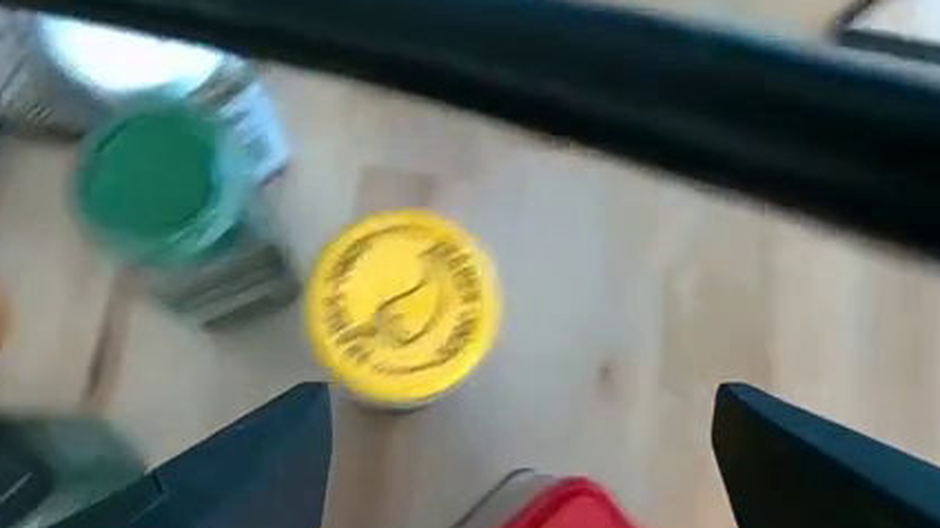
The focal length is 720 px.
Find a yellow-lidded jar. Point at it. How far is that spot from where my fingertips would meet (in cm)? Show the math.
Where the fingertips would meet: at (527, 412), depth ≈ 10.9 cm
Yellow-lidded jar: at (402, 309), depth ≈ 17.7 cm
Forward = object depth - fingertip depth = 17.7 - 10.9 = 6.8 cm
Right of the fingertips ≈ -2.4 cm
Down from the fingertips ≈ -1.4 cm
Distance = sqrt(forward^2 + right^2 + down^2) = sqrt(6.8^2 + (-2.4)^2 + (-1.4)^2) = 7.3 cm
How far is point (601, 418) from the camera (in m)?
0.287
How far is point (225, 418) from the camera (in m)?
0.273
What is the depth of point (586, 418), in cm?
28.6
